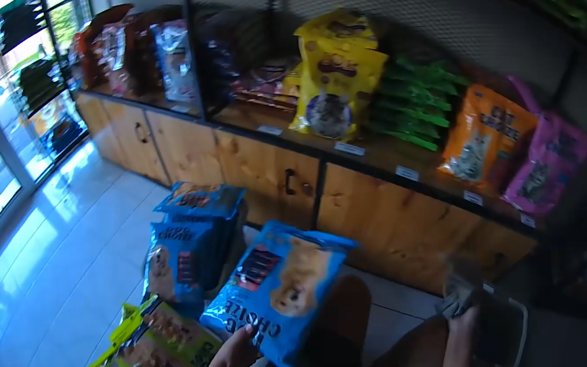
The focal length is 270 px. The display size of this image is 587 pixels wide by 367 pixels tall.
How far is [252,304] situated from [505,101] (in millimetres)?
713

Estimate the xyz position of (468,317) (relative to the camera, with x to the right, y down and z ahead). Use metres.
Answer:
(0.361, 0.272, 0.422)

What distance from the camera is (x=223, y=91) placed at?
34.09 inches

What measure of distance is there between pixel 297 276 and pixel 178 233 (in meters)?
0.470

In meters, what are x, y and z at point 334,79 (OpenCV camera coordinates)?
(0.102, -0.257, 0.633)

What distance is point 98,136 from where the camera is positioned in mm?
1432

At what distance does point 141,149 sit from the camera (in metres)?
1.208

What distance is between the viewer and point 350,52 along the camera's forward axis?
22.96 inches

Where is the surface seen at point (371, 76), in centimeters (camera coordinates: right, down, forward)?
(19.1, -26.5, 61.4)

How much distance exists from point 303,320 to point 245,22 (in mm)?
885

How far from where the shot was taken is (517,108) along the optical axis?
18.49 inches

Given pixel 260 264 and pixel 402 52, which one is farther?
pixel 402 52

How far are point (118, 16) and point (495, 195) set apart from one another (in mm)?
1734

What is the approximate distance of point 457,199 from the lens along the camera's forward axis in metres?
0.616

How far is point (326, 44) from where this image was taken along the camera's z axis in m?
0.596

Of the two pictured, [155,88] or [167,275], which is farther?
[155,88]

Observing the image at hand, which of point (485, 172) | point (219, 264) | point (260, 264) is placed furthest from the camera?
point (219, 264)

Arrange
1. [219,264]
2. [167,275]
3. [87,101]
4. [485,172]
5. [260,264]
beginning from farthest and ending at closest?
[87,101]
[219,264]
[167,275]
[485,172]
[260,264]

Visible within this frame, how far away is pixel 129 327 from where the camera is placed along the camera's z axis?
0.540 meters

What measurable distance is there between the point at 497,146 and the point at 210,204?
86.3 centimetres

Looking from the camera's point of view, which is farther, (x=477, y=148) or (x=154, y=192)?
(x=154, y=192)

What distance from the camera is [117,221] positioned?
1.185 meters

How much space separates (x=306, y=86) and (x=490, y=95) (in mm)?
466
